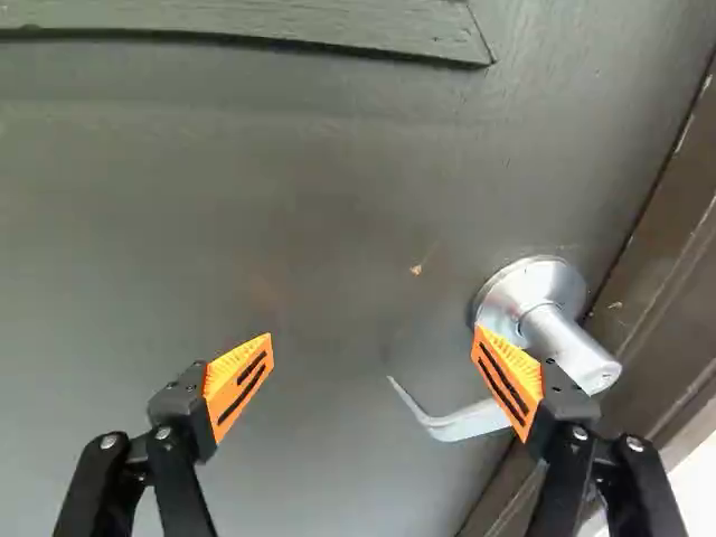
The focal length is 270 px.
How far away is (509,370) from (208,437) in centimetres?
14.8

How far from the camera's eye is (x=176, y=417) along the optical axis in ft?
0.34

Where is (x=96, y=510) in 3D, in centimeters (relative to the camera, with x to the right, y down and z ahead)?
(-8.2, 7.0, 7.6)

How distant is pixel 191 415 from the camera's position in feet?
0.35

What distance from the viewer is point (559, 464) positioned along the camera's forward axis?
93 millimetres

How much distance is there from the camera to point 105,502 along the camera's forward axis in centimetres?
8.1

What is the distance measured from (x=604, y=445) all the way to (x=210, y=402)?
16.6cm

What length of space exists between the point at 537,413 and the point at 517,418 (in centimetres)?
1.9

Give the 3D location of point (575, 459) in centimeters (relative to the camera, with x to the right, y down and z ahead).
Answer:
(7.5, 6.5, 9.4)

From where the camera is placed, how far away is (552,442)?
0.353 feet

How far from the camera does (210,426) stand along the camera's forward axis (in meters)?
0.12

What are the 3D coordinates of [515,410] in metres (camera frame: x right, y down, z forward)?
(0.074, 0.065, 0.132)

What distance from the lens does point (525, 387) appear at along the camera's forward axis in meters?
0.12

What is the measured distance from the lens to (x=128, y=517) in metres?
0.09

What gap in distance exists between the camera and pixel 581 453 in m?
0.10
